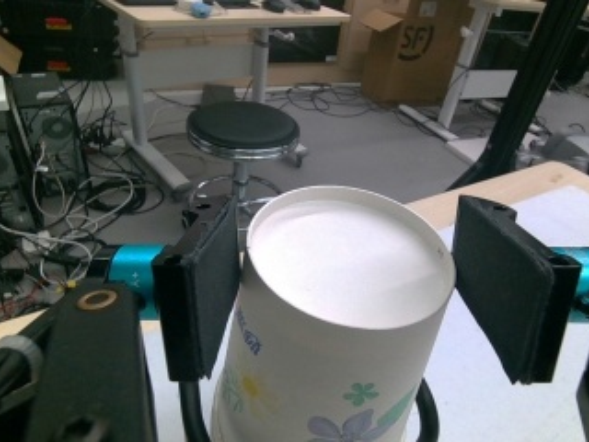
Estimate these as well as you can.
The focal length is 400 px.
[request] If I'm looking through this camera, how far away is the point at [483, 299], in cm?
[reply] 8.8 cm
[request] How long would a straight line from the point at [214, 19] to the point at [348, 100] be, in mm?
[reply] 1521 mm
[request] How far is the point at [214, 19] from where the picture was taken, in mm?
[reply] 1165 mm
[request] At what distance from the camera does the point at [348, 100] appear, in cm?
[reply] 255.7 cm
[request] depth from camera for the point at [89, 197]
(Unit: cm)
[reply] 146.4 cm
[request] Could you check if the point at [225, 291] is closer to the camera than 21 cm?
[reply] Yes
